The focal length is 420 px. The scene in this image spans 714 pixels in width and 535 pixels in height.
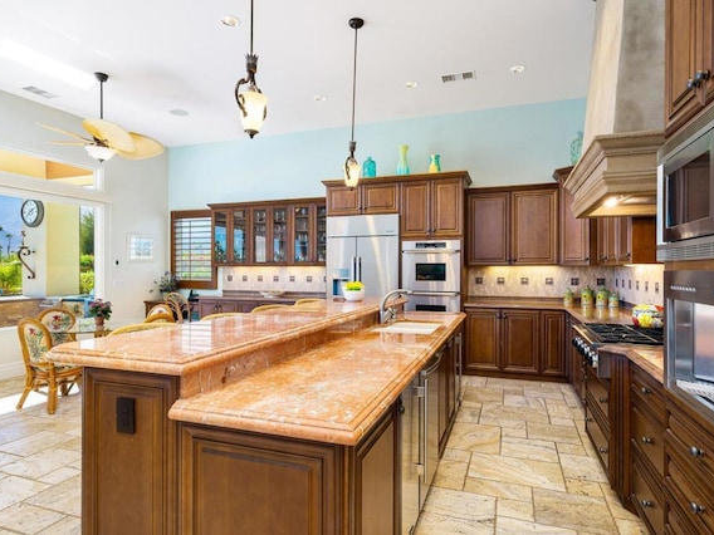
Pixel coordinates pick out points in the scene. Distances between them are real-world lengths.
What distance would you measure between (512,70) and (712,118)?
3836 mm

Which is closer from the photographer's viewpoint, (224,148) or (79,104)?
(79,104)

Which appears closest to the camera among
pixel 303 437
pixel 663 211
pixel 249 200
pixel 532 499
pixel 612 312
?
pixel 303 437

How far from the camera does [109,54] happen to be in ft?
14.2

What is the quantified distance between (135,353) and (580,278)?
542 cm

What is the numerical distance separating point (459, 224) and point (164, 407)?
4.44 meters

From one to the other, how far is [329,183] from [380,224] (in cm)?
94

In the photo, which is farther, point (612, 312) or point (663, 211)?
point (612, 312)

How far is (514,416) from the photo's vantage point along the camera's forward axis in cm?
392

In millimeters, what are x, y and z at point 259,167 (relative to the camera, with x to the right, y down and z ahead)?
(-1662, -1711, 7154)

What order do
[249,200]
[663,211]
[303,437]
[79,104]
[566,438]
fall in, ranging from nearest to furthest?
1. [303,437]
2. [663,211]
3. [566,438]
4. [79,104]
5. [249,200]

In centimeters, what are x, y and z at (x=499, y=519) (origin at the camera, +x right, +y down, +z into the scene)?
(81, 143, 235)

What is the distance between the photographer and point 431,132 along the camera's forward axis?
19.8ft

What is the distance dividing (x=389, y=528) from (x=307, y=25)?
3.94 m

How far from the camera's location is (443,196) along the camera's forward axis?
212 inches

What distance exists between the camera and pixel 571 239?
505cm

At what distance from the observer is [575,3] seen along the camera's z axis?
342 cm

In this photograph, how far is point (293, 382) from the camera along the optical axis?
166 centimetres

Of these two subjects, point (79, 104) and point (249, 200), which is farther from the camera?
point (249, 200)

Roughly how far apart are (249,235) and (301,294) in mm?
1279

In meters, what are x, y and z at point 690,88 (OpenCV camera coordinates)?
(1.17, -0.63, 1.44)

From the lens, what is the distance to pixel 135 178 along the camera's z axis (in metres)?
7.04

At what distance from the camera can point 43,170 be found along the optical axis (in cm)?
594
